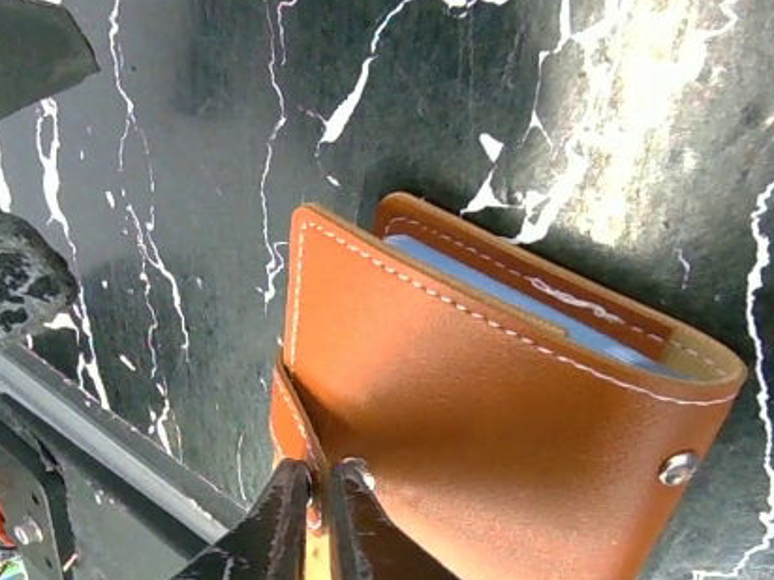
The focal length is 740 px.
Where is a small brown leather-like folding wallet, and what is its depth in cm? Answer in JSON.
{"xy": [532, 415], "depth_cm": 12.0}
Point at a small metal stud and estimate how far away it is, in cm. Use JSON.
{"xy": [679, 468], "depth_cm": 11.3}
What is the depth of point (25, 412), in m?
0.313
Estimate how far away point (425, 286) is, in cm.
12.4
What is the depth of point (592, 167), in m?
0.114
